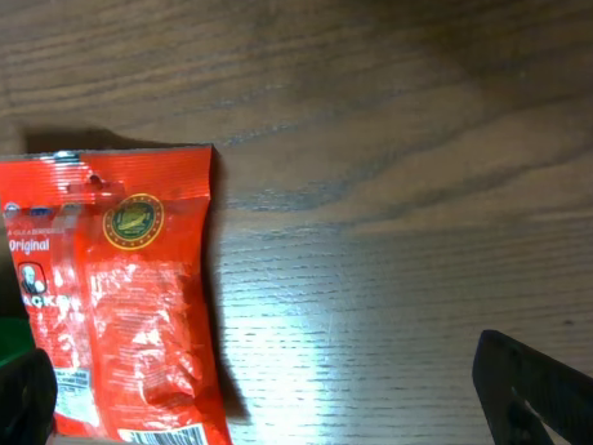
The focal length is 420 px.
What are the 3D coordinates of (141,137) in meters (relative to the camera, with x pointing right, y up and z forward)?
(-0.077, 0.042, 0.200)

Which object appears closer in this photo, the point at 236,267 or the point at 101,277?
the point at 101,277

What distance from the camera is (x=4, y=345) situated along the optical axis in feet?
0.665

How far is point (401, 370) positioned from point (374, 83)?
135mm

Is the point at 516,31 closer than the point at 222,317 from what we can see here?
Yes

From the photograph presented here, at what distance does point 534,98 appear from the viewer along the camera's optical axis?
17.7 centimetres

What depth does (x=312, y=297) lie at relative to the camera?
0.206m

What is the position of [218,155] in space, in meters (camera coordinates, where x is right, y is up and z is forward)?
(-0.038, 0.032, 0.197)

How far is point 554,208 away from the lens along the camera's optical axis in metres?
0.185

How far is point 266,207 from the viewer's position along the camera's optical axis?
20.0cm

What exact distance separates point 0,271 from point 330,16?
226 mm

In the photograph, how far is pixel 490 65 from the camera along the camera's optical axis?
176 millimetres

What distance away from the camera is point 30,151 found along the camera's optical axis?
0.688 feet

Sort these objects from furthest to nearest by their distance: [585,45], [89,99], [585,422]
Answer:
1. [89,99]
2. [585,45]
3. [585,422]

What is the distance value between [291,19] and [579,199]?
14.1 centimetres

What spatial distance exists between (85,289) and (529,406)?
6.84 inches

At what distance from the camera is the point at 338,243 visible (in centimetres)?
19.9

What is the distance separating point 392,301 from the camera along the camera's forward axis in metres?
0.202

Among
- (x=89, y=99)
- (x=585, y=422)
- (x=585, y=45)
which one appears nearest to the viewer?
(x=585, y=422)

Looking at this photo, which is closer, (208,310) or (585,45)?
(585,45)

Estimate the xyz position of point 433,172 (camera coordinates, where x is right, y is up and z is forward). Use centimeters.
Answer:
(5.9, 2.2, 18.8)

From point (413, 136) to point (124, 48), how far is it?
0.140 m

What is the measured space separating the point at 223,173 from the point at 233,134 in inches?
0.75
